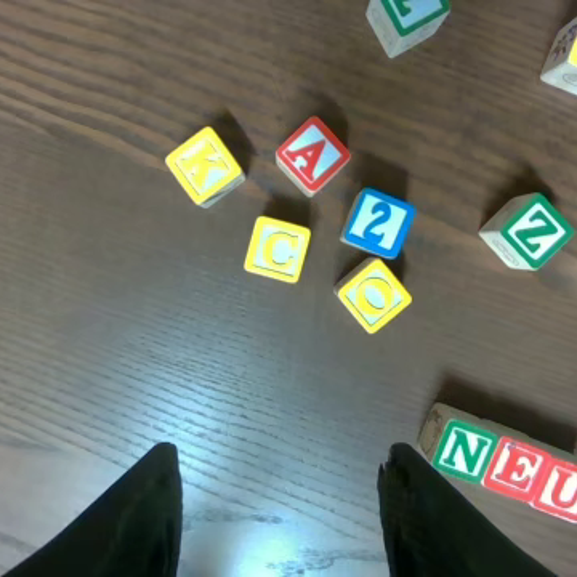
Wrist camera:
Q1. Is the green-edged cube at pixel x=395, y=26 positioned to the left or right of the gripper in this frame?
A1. right

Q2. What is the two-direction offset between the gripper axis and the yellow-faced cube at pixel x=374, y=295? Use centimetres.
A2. right 5.2 centimetres / down 5.2 centimetres

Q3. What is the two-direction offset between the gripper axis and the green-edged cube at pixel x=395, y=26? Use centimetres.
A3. right 6.1 centimetres / up 7.6 centimetres

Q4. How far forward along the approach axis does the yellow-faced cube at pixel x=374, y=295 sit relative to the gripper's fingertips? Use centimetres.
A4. ~17.5 centimetres

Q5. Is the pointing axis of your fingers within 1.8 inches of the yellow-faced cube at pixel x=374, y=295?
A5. no

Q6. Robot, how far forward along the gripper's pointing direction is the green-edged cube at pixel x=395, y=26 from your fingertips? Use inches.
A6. ~8.9 inches

